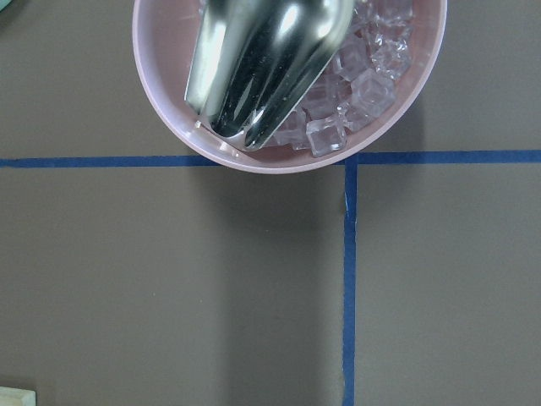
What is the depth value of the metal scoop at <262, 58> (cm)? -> About 26.8 cm
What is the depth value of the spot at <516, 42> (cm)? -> About 30.6 cm
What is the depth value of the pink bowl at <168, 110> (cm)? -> About 26.9 cm
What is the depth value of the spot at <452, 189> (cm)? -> About 31.5 cm
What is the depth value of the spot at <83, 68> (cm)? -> About 38.3 cm
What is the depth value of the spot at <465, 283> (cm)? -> About 31.4 cm
